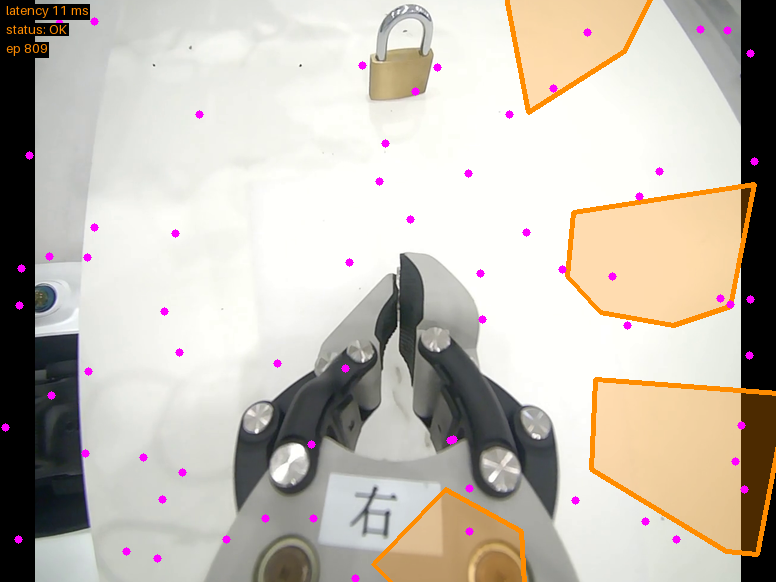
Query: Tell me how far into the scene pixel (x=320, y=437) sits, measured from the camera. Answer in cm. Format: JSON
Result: {"answer_cm": 6.8}
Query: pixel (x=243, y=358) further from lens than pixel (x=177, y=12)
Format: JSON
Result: {"answer": false}
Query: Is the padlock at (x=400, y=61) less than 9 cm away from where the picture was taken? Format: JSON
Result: {"answer": false}
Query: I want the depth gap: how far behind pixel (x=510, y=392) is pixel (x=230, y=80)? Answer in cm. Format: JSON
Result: {"answer_cm": 3.0}
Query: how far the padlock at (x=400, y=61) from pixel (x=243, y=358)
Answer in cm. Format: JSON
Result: {"answer_cm": 21.9}
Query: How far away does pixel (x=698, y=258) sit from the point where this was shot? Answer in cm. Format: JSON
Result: {"answer_cm": 21.0}
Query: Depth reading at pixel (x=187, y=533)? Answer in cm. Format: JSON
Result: {"answer_cm": 14.6}
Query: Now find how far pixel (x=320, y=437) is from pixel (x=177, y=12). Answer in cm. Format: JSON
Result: {"answer_cm": 36.2}
